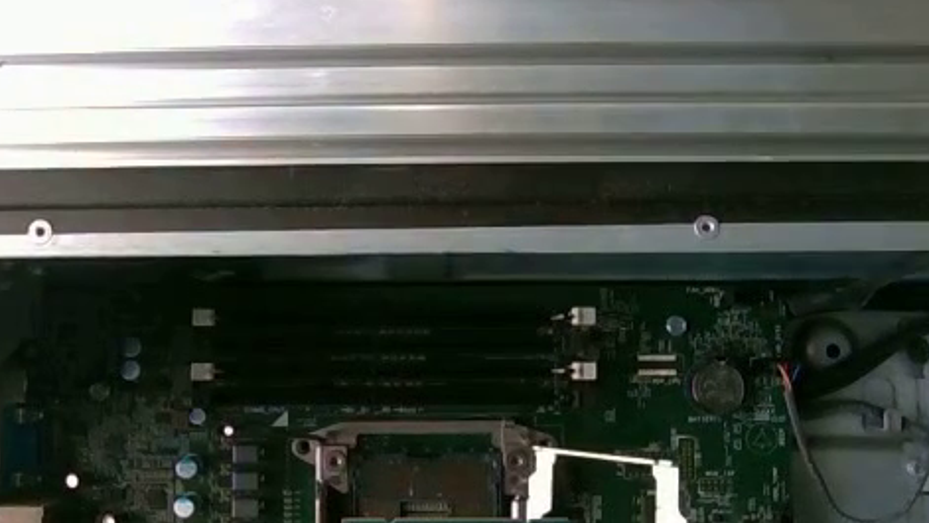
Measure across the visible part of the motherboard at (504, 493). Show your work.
Actual size ~ 30.4 cm
Edges: (0, 486), (787, 497)
Size in the image = sqrt((787 - 0)**2 + (497 - 486)**2) = 787 px
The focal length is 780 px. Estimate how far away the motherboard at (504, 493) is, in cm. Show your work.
Distance = focal length * actual size / size in the image = 780 * 30.4 / 787 = 30.1 cm
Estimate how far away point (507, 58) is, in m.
0.336
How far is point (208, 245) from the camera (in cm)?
16.1
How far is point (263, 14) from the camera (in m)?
0.339
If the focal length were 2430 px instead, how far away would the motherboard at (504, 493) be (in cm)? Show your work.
Distance = focal length * actual size / size in the image = 2430 * 30.4 / 787 = 93.9 cm
